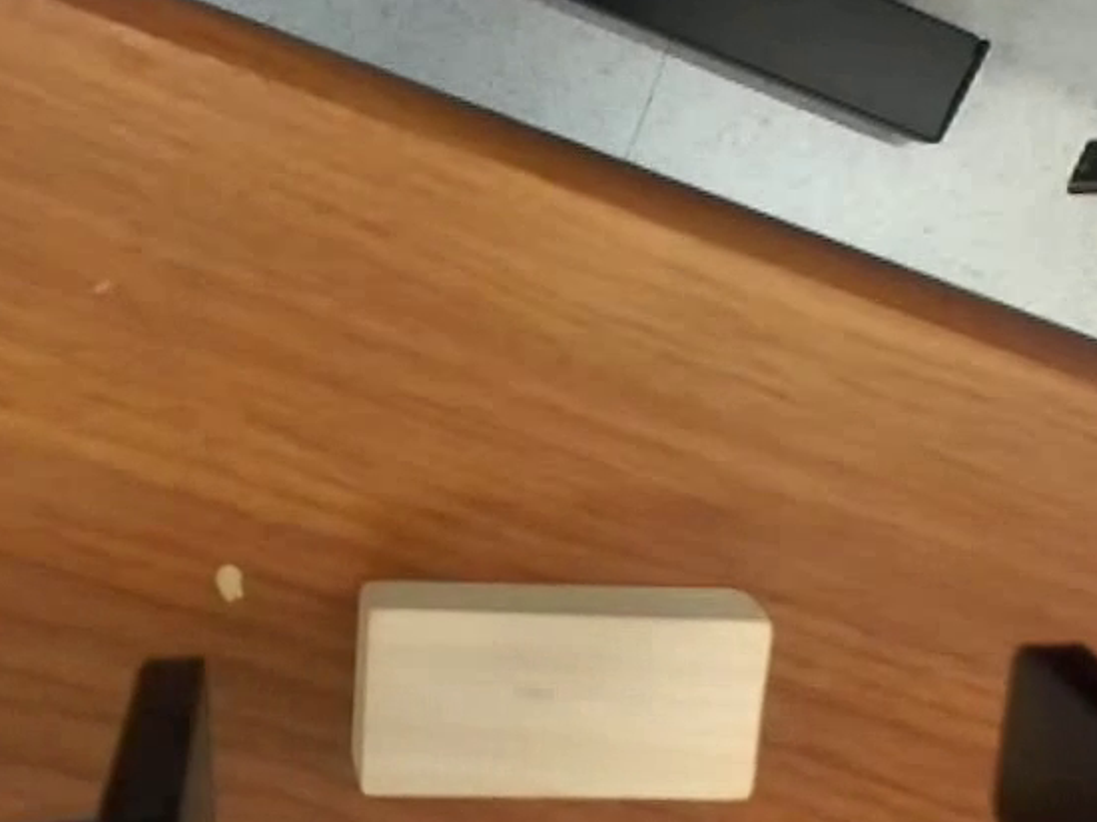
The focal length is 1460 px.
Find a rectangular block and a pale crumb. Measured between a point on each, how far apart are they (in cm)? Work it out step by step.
Rectangular block: pixel (559, 705), depth ≈ 20.0 cm
Pale crumb: pixel (232, 585), depth ≈ 22.1 cm
Difference in the image plane ≈ 4.9 cm
Depth difference = 22.1 − 20.0 = 2.1 cm
Total distance = √(difference in the image plane² + depth difference²) = √(4.9² + 2.1²) = 5.3 cm
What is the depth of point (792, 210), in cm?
97.7
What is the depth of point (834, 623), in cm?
23.1
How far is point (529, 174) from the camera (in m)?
0.213
